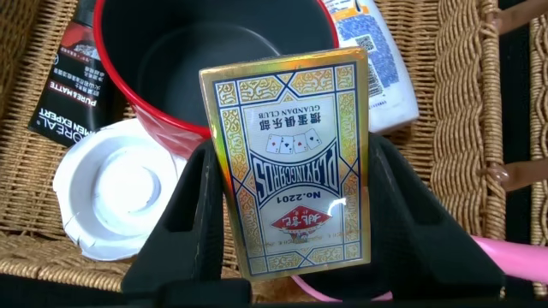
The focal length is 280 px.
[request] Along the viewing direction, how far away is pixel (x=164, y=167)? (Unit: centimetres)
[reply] 19.7 centimetres
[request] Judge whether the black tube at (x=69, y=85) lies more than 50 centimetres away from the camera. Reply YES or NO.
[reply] NO
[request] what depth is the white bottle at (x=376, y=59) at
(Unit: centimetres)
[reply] 21.7 centimetres
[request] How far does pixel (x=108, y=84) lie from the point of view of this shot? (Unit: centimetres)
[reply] 22.5 centimetres
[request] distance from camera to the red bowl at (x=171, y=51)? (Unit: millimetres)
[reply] 227 millimetres
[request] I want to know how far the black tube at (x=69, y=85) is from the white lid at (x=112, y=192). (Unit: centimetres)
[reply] 10.0 centimetres
